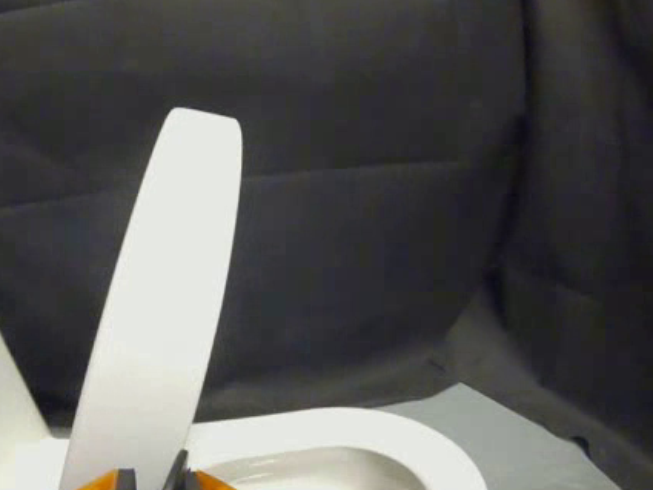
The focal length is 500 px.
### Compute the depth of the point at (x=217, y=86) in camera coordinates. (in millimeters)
approx. 765 mm

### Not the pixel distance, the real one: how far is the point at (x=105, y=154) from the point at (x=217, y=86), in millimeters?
approx. 223 mm

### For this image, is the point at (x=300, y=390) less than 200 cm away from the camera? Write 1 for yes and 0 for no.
1

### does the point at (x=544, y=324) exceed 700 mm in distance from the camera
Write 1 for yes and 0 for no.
1

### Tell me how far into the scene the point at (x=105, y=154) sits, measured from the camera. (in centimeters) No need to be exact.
approx. 74 cm

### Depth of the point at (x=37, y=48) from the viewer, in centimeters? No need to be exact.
approx. 64 cm

